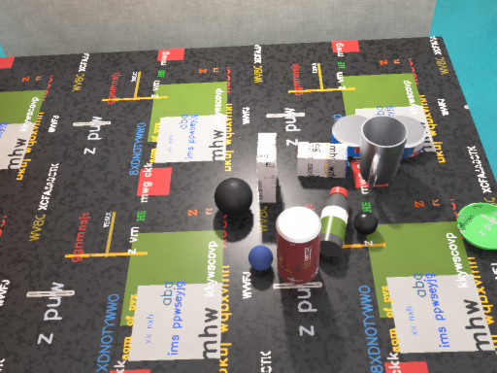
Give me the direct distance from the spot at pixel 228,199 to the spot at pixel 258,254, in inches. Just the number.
4.4
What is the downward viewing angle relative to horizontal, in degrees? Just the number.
49
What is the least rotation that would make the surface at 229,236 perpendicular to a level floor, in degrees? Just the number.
90
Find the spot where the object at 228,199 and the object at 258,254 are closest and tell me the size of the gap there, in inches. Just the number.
2.8
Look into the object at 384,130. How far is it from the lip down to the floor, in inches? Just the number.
4.0
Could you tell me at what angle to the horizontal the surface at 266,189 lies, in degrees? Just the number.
90
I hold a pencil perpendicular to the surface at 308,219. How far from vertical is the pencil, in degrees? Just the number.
0
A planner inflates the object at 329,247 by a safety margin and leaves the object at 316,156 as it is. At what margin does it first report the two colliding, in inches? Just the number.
2.0
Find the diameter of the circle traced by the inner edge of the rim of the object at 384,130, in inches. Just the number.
2.9
